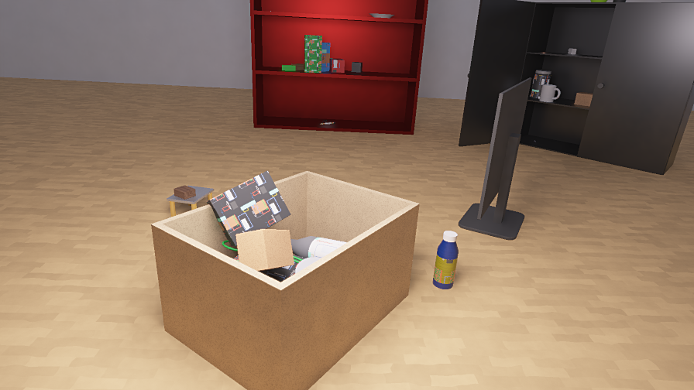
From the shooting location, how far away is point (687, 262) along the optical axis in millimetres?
1155

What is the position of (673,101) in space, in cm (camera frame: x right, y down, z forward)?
(139.3, -39.8, 182.3)

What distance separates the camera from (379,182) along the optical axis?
5.368ft

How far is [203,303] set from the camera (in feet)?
2.25

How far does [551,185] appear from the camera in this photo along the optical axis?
5.602 ft

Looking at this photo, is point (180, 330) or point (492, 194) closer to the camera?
point (180, 330)

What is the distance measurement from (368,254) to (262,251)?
18.6 centimetres

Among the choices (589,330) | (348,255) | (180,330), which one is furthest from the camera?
(589,330)

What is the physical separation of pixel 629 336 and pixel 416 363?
453 mm

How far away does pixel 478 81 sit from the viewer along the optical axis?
2112 millimetres

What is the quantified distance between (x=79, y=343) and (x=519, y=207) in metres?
1.30

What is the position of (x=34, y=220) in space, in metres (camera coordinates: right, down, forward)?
(-0.869, 0.072, 1.188)

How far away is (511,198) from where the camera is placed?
1545mm

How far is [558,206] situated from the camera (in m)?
1.49

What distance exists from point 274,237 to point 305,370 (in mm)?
212

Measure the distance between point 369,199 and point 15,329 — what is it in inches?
27.96

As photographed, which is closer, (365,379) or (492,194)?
(365,379)

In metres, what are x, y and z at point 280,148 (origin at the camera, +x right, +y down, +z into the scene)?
(-0.312, -0.221, 2.014)

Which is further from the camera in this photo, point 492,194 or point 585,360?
point 492,194

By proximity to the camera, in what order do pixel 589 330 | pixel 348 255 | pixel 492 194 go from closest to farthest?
pixel 348 255 → pixel 589 330 → pixel 492 194

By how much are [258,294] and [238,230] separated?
22.3 cm

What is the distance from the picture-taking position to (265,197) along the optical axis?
81.6cm

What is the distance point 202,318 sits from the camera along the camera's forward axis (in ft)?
2.30
